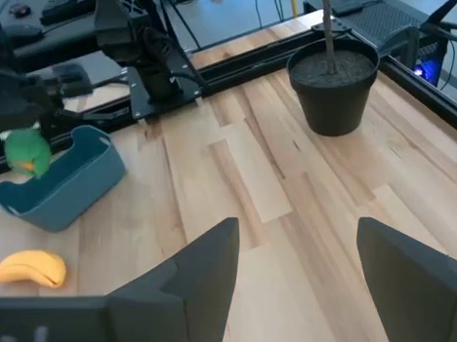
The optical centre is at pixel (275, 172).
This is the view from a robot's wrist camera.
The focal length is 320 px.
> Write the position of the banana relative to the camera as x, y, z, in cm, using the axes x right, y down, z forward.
(-27.5, 10.8, 36.7)
